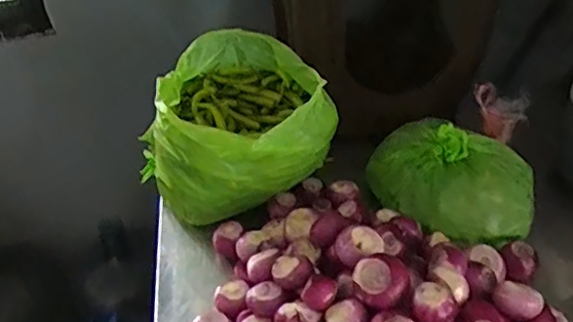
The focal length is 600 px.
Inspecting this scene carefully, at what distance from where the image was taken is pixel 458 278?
0.658 metres

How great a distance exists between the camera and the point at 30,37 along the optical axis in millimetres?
1164

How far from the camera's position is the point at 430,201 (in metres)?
0.831

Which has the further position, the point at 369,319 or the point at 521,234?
the point at 521,234

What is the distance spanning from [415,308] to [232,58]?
0.461 metres

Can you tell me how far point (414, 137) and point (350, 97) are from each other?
0.498ft

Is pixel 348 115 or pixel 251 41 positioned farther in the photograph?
pixel 348 115

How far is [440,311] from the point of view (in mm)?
616

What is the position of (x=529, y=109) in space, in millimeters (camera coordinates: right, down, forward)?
(367, -77, 906)

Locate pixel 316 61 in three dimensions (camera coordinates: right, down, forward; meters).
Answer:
(0.046, -0.152, 0.923)

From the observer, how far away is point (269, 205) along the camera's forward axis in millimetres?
883

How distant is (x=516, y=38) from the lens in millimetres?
1288

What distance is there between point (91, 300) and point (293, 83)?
31.66 inches

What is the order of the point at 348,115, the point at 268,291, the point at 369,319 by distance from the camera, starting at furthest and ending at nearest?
the point at 348,115, the point at 268,291, the point at 369,319

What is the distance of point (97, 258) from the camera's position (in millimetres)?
1376

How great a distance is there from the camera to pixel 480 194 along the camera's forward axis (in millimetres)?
792

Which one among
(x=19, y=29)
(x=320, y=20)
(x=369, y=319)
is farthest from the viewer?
(x=19, y=29)

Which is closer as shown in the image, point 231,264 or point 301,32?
point 231,264

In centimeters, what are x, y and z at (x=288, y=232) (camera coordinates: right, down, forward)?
(0.3, 9.3, 77.8)

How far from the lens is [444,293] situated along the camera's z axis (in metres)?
0.628

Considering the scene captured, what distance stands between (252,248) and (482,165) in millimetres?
326

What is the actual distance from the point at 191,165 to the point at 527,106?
51.9cm

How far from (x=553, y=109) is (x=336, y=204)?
35.7cm
